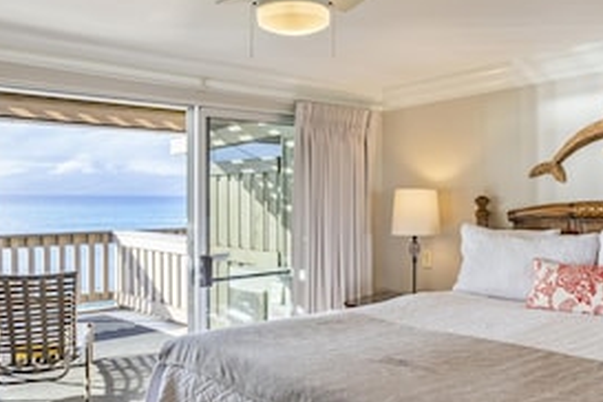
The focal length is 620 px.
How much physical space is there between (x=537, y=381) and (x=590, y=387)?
0.16 metres

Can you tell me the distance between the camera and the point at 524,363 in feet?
6.73

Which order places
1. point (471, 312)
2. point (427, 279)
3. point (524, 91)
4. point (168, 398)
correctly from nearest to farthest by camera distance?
1. point (168, 398)
2. point (471, 312)
3. point (524, 91)
4. point (427, 279)

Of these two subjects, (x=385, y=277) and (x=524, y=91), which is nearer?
(x=524, y=91)

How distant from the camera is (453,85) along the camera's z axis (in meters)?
4.26

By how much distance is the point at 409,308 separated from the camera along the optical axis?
3.20 meters

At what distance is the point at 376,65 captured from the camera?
13.1 ft

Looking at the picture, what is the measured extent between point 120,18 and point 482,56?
6.70 feet

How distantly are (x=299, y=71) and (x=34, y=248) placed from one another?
422 centimetres

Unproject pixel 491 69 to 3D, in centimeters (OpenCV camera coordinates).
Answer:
(128, -88, 395)

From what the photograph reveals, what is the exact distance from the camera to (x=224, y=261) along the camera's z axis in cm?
433

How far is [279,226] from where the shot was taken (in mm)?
4562

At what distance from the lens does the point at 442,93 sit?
439 centimetres

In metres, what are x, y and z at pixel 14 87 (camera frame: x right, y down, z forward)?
(-1.48, -0.61, 3.57)

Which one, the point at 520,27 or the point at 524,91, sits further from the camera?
the point at 524,91

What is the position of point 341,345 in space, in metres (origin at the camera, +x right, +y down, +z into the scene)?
(0.17, 0.56, 2.39)

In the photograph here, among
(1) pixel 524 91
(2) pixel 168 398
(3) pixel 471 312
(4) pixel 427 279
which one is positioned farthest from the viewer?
(4) pixel 427 279

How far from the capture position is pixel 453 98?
435cm

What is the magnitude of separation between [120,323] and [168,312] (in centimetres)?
50

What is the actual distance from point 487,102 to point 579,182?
92 centimetres

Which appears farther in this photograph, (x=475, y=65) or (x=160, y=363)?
(x=475, y=65)

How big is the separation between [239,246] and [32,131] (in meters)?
4.11

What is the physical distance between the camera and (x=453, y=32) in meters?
3.19
